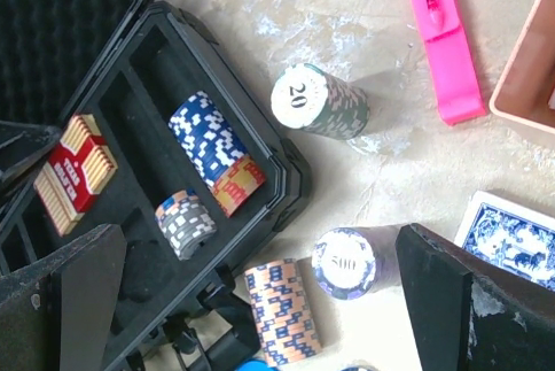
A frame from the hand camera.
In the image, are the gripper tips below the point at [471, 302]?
No.
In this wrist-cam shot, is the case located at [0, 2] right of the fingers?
No.
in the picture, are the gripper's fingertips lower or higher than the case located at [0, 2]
Lower.
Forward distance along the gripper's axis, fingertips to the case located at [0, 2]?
Approximately 323 mm.
